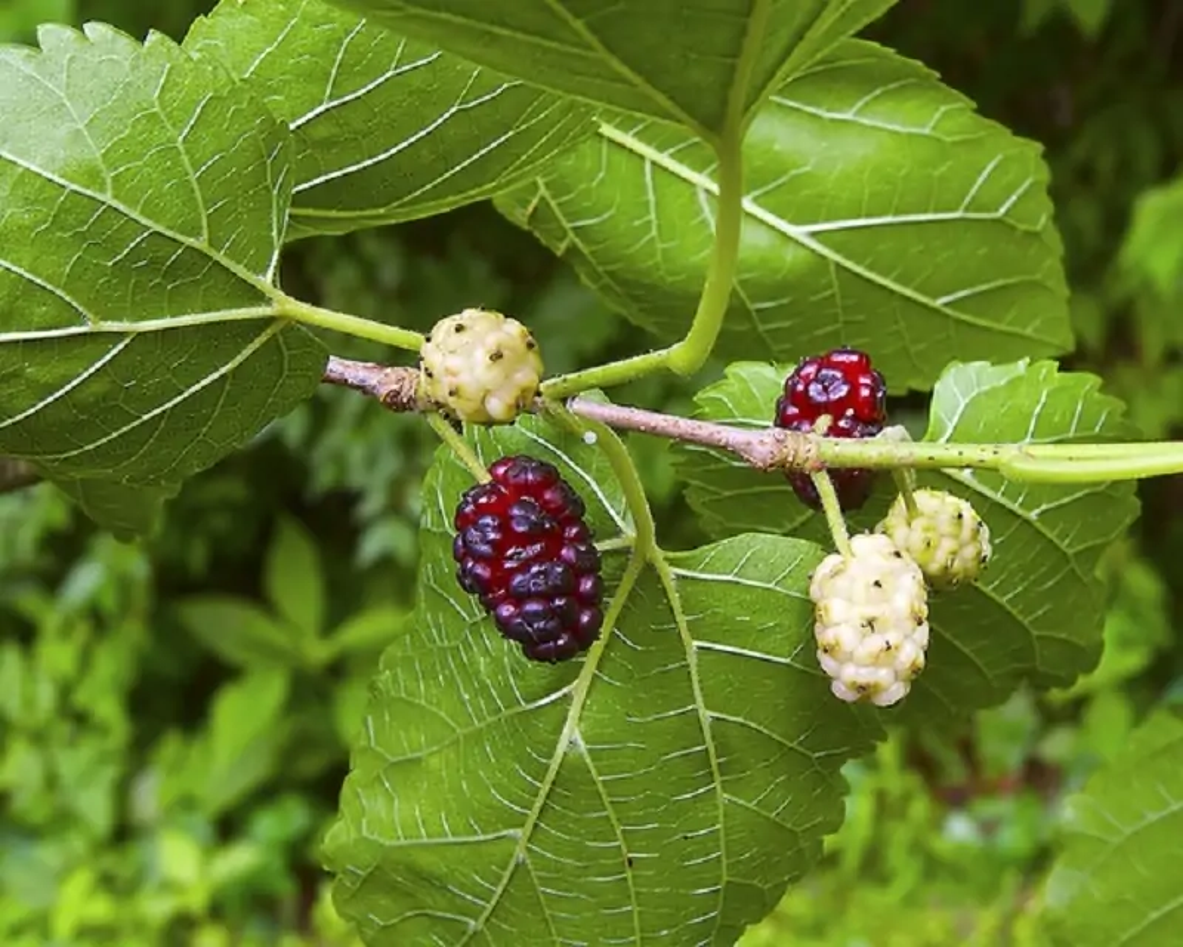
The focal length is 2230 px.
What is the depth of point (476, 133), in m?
0.240
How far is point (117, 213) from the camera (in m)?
0.222
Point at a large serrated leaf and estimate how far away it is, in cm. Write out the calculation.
Position in the image: (825, 222)
Edge pixels: (497, 200), (1056, 240)
Size in the image = sqrt((1056 - 497)**2 + (240 - 200)**2) = 560 px
Physical size ~ 7.7 cm
Depth = focal length * physical size / size in the image = 2230 * 7.7 / 560 = 30.7 cm
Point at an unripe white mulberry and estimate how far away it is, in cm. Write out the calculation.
Position in the image: (870, 620)
Edge pixels: (865, 533), (874, 703)
Size in the image = sqrt((874 - 865)**2 + (703 - 533)**2) = 170 px
Physical size ~ 1.7 cm
Depth = focal length * physical size / size in the image = 2230 * 1.7 / 170 = 22.3 cm
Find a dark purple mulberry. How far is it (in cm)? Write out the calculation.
Position in the image: (531, 558)
Edge pixels: (496, 462), (567, 659)
Size in the image = sqrt((567 - 496)**2 + (659 - 462)**2) = 209 px
Physical size ~ 2.2 cm
Depth = focal length * physical size / size in the image = 2230 * 2.2 / 209 = 23.5 cm
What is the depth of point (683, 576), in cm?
25.4
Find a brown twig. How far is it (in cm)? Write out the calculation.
Position in the image: (608, 415)
Edge pixels: (324, 375), (817, 455)
Size in the image = sqrt((817 - 324)**2 + (455 - 375)**2) = 499 px
Physical size ~ 5.4 cm
Depth = focal length * physical size / size in the image = 2230 * 5.4 / 499 = 24.1 cm
